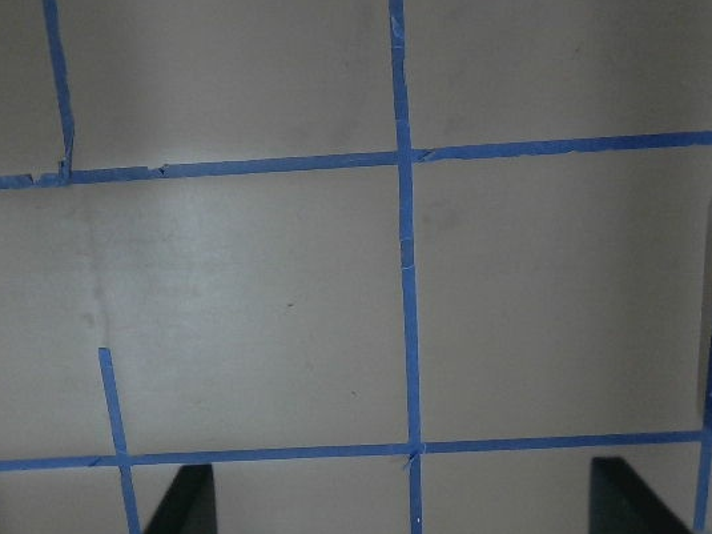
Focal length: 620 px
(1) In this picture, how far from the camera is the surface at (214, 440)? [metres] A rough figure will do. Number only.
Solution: 0.52
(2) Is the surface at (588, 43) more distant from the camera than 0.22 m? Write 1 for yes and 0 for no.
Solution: 1
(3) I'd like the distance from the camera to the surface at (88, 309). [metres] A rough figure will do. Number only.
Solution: 0.49
